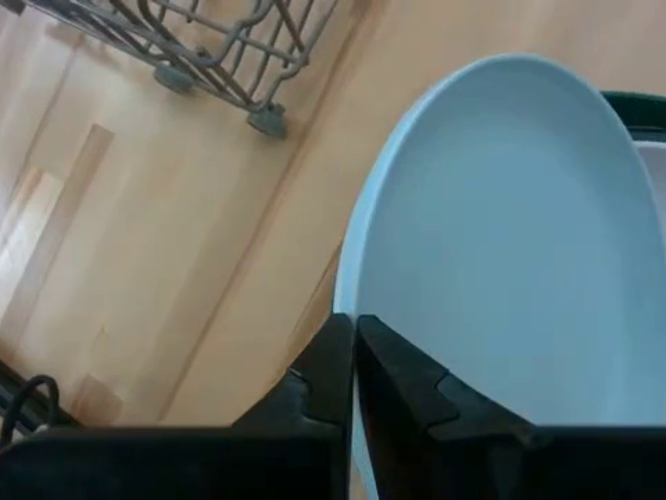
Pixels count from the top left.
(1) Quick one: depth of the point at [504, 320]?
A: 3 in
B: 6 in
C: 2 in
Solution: B
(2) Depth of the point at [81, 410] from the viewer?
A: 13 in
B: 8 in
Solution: A
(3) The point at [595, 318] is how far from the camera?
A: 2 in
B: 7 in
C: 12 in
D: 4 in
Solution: B
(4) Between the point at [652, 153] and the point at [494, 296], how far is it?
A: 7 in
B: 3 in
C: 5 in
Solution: C
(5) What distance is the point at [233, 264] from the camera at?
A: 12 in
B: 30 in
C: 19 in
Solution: A
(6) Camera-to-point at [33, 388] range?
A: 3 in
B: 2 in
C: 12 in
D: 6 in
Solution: C
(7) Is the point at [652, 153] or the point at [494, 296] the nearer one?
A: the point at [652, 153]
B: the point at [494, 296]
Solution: B
